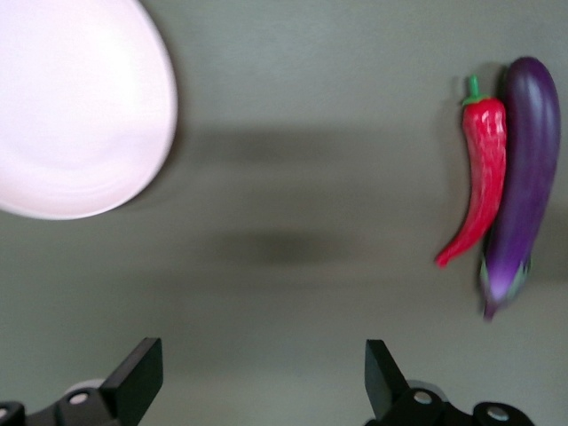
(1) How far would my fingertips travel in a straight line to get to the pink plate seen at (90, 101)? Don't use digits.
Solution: Two hundred thirty-five millimetres.
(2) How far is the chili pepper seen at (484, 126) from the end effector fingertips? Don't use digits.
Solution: Two hundred fifty-one millimetres.
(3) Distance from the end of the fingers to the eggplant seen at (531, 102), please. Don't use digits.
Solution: Two hundred sixty-nine millimetres.
